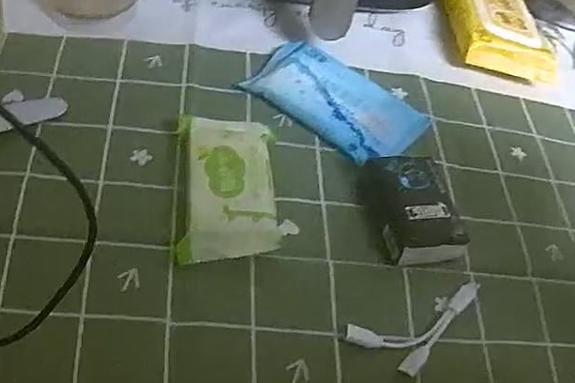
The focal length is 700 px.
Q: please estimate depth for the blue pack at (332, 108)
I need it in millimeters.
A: About 485 millimeters.
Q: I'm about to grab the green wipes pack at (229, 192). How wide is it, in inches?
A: About 2.1 inches.
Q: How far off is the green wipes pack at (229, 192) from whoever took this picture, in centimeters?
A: About 41.4 centimeters.
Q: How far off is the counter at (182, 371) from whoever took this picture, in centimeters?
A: About 37.0 centimeters.
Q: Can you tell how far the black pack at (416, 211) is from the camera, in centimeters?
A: About 42.8 centimeters.
